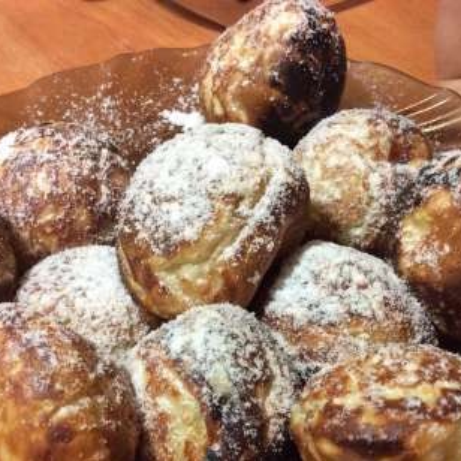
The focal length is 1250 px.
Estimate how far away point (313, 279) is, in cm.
27.9
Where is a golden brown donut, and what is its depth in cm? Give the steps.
Position in the image: (208, 217)
Edges: (133, 295), (280, 144)
Apparent size = sqrt((280 - 133)^2 + (295 - 144)^2) = 211 px
Physical size ≈ 4.6 cm
Distance = focal length * physical size / apparent size = 1250 * 4.6 / 211 = 27.3 cm
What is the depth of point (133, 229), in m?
0.276
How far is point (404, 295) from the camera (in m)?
0.283
